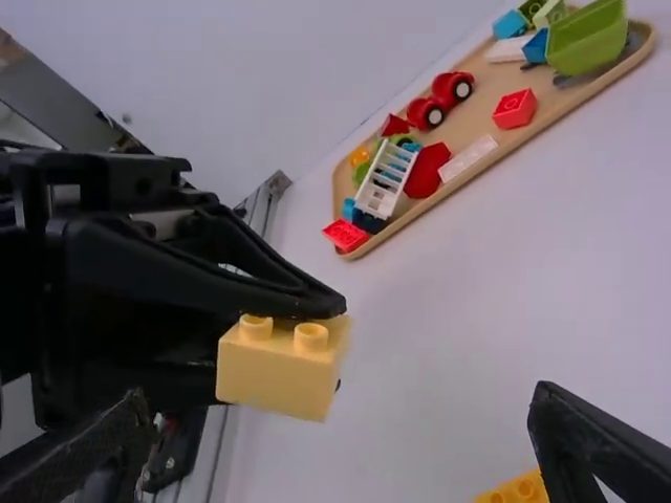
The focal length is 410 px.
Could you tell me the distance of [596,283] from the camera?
0.266 m

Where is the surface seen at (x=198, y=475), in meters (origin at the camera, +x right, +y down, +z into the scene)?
(-0.132, 0.208, 0.388)

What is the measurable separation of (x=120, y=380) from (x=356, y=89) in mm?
716

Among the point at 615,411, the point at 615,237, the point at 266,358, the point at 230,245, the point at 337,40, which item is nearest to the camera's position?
the point at 266,358

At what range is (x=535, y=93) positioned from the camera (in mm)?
438

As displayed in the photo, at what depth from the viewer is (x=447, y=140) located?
0.509m

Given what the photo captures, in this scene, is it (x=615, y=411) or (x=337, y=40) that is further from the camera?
(x=337, y=40)

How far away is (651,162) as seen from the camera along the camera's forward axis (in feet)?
0.956

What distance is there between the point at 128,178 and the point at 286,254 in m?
0.496

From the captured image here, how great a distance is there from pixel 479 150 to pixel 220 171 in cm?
57.7

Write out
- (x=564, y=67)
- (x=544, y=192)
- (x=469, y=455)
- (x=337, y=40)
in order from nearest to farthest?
(x=469, y=455), (x=544, y=192), (x=564, y=67), (x=337, y=40)

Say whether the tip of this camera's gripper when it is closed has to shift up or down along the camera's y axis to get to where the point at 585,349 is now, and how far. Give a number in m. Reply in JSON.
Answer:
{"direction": "down", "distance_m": 0.021}

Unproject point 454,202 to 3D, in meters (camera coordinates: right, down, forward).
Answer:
(0.122, -0.056, 0.425)

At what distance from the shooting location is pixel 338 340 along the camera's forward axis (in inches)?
4.72

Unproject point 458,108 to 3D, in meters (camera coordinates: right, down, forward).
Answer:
(0.160, -0.195, 0.539)

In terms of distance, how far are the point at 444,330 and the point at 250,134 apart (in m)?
0.611

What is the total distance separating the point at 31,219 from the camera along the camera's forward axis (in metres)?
0.130

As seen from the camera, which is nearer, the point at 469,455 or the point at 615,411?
the point at 615,411

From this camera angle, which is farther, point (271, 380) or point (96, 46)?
point (96, 46)

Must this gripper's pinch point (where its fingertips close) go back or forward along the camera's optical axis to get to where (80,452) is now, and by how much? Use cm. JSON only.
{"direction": "back", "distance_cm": 2.4}

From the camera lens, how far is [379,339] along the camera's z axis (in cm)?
37.9

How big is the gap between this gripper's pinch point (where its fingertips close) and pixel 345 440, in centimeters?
26.3

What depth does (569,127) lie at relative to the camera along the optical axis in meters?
0.373

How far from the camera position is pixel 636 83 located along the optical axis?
13.76 inches

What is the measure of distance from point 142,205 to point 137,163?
0.016 meters

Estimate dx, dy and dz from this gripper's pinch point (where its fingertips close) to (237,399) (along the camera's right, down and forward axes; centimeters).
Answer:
(-2.9, 0.6, 2.1)

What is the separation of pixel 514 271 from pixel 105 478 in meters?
0.302
